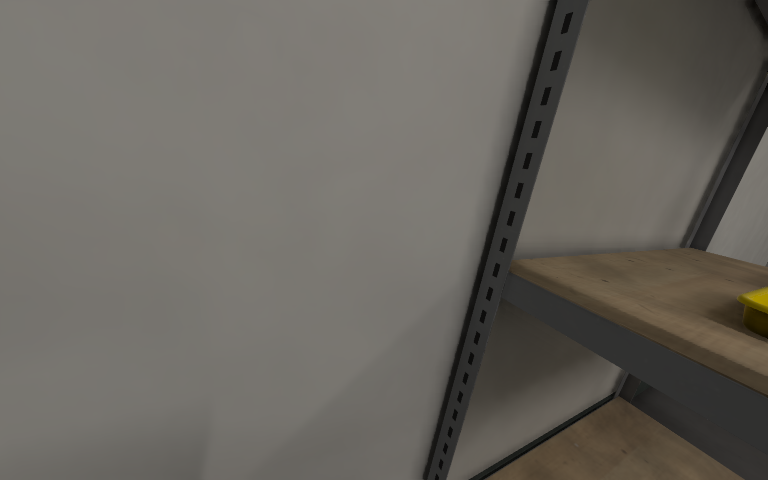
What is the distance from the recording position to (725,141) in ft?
2.54

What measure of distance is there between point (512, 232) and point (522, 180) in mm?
69

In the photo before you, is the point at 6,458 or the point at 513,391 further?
the point at 513,391

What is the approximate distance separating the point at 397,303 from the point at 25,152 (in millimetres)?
346

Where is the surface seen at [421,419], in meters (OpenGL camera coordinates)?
(0.065, -0.311, -0.497)

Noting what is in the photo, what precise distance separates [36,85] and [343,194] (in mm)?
214

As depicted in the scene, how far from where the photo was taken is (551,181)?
0.46 metres

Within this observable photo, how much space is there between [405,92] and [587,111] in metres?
0.34

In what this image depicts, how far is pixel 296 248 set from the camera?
29.0cm

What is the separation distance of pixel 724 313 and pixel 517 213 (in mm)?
283

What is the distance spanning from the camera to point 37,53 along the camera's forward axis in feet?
0.57

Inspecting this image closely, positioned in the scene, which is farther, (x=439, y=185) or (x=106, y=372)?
(x=439, y=185)

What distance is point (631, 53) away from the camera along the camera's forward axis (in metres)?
0.45

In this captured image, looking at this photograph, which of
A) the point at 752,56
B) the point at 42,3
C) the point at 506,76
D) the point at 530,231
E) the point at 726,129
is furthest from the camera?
the point at 726,129

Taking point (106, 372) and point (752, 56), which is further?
point (752, 56)

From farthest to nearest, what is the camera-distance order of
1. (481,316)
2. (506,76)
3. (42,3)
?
(481,316) > (506,76) > (42,3)

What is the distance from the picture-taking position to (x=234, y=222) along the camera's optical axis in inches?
10.02

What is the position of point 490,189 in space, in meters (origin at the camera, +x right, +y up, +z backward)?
(0.147, 0.070, -0.397)

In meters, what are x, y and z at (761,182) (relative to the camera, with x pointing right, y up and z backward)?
(1.448, 0.220, -1.101)

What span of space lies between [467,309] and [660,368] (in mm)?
231

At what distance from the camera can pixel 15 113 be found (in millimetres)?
176

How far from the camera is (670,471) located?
2.534ft

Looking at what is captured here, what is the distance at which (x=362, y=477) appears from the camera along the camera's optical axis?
0.47m
